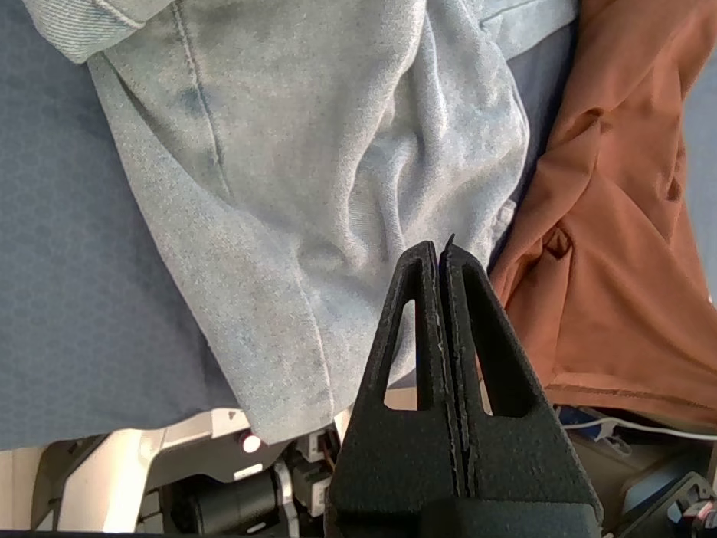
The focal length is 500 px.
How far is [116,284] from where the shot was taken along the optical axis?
9.38 inches

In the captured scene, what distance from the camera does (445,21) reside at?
0.992ft

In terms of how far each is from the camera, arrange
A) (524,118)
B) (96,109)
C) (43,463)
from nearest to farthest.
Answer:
(96,109)
(524,118)
(43,463)

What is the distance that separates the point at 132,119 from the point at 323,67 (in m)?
0.087

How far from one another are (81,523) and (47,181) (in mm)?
508

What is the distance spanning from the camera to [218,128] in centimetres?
23.8

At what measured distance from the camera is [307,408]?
0.894 feet

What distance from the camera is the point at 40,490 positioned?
64.0 centimetres

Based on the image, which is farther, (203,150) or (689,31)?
(689,31)

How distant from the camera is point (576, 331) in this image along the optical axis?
448 millimetres

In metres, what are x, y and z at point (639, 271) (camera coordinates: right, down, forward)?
(0.252, 0.002, 0.427)

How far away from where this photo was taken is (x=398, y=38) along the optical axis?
21.8 centimetres

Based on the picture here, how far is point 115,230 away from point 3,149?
5.0 centimetres

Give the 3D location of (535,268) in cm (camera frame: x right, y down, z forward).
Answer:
(15.5, -0.1, 42.2)

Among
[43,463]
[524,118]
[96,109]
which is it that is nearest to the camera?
[96,109]

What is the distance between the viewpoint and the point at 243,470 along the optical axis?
0.682 meters

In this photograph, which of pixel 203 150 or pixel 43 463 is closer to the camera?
pixel 203 150

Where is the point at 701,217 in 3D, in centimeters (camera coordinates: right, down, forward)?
(46.2, -7.0, 63.2)

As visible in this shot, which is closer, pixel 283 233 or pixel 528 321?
pixel 283 233

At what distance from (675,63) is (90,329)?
490 millimetres

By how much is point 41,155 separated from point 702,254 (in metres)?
0.754

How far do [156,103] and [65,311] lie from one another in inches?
4.04

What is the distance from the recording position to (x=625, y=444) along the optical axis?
1.324 metres
